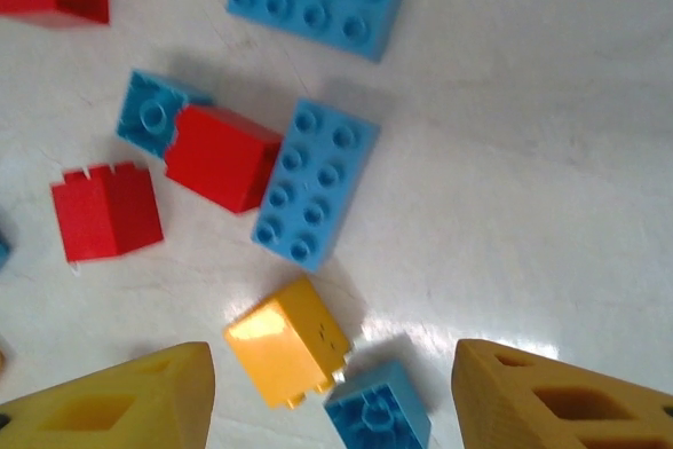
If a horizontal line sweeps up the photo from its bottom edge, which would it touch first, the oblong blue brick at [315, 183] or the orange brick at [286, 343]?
the orange brick
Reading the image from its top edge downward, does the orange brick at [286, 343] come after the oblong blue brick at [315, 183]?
yes
